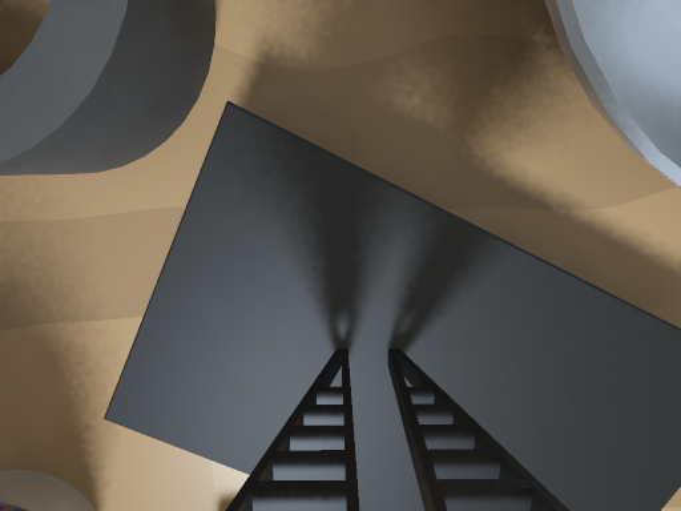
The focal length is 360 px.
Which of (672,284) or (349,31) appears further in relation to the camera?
(672,284)

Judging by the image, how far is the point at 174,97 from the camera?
0.350ft

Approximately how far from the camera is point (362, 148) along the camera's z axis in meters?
0.125

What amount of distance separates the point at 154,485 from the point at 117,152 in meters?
0.138

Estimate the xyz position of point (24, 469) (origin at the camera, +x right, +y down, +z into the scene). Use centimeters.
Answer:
(-13.2, 8.9, 15.3)

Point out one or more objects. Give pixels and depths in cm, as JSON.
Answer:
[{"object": "box", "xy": [369, 288], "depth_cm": 10.5}]

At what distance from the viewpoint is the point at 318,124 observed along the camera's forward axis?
4.84 inches

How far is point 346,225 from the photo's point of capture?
0.331ft

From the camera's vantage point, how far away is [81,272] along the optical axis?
134mm

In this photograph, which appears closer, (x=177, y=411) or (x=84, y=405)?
(x=177, y=411)

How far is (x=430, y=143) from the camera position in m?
0.125

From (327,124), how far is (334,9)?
1.35 inches

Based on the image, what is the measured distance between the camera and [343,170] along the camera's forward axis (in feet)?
0.320

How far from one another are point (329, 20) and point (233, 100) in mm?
40

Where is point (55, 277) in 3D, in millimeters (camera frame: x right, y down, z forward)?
(-105, 8, 134)

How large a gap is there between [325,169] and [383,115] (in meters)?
0.040

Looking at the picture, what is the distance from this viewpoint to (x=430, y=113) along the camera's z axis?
123 mm

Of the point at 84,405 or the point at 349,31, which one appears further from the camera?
the point at 84,405
